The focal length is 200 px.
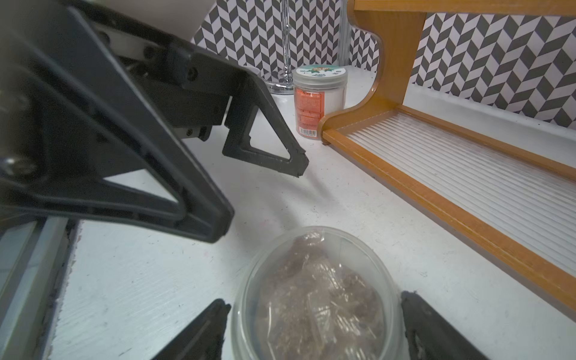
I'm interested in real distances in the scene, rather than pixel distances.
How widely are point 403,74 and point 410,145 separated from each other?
0.128 m

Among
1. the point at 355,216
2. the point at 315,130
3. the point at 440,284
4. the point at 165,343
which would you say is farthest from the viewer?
the point at 315,130

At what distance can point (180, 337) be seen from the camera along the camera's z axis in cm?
6.9

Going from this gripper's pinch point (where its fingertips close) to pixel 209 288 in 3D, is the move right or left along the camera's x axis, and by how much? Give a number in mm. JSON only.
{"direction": "left", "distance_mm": 73}

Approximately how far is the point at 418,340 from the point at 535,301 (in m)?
0.141

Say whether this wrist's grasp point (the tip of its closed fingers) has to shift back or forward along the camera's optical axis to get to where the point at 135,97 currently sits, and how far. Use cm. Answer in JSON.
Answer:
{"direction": "back", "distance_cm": 2.5}

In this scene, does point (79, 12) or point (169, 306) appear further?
point (169, 306)

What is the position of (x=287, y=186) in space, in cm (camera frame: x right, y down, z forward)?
(-1.2, 0.0, 23.7)

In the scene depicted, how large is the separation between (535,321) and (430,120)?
0.286 m

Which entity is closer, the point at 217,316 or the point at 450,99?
the point at 217,316

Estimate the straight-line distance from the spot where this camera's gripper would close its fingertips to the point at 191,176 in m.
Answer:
0.073

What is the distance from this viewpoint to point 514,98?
1.338 ft

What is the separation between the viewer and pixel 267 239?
0.184 m

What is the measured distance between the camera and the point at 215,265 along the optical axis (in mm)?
168

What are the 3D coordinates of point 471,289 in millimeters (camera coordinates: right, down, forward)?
(128, 71, 149)

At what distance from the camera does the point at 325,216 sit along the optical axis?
204 millimetres

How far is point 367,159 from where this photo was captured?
0.795 feet

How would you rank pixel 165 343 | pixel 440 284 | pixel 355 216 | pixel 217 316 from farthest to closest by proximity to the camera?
pixel 355 216, pixel 440 284, pixel 165 343, pixel 217 316

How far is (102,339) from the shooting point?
13.2cm

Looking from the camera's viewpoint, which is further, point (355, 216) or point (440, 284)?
point (355, 216)

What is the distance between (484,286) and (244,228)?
0.650 ft

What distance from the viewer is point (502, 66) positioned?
16.08 inches

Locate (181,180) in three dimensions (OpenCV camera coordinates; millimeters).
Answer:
(-45, -2, 77)

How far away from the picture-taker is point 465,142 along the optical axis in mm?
294

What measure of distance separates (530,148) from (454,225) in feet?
0.865

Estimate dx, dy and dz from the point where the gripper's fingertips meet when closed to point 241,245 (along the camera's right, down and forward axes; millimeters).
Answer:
(-55, -2, 86)

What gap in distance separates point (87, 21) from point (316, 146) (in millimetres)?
258
